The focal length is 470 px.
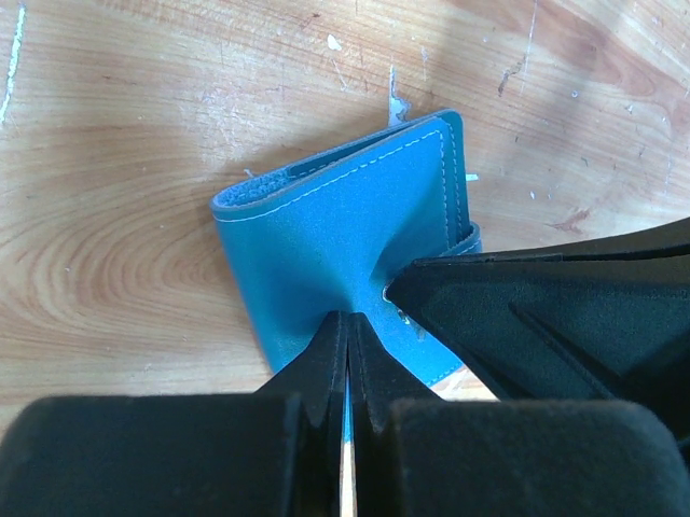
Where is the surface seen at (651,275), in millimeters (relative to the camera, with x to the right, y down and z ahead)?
(73, 4, 109)

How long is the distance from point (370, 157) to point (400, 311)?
0.176ft

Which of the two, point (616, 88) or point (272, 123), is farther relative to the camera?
point (616, 88)

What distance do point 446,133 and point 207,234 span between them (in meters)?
0.076

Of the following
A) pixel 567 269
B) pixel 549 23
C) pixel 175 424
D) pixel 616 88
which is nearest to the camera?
pixel 175 424

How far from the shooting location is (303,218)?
0.123m

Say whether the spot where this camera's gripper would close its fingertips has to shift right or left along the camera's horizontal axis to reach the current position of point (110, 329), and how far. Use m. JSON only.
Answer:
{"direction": "left", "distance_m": 0.064}

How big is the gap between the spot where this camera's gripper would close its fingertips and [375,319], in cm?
0.9

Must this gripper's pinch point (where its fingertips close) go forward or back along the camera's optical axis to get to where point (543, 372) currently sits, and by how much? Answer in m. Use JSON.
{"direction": "back", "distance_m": 0.021}

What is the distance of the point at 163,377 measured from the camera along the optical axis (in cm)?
13.9

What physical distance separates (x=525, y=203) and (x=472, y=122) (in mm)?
50

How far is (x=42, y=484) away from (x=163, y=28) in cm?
9.8

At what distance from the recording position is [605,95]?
0.598 ft

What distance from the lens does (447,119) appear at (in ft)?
0.463

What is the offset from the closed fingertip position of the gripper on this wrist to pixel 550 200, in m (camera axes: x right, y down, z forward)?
(0.085, -0.044, 0.045)

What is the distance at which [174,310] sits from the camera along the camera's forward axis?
5.18 inches

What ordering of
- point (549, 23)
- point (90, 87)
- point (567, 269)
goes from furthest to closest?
point (549, 23)
point (567, 269)
point (90, 87)

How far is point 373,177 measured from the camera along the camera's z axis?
0.130m

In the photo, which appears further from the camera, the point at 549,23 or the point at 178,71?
the point at 549,23

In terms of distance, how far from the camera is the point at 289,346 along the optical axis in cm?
14.2

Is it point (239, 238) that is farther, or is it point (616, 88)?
point (616, 88)

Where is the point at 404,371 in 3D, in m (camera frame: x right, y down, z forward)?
(0.012, 0.023, 0.095)

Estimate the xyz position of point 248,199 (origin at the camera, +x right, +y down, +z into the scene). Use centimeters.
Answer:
(-2.5, -1.5, 12.1)

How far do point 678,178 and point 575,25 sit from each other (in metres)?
0.130

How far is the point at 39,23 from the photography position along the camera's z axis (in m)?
0.091

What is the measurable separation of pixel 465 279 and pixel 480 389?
0.402ft

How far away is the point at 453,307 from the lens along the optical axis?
13.4cm
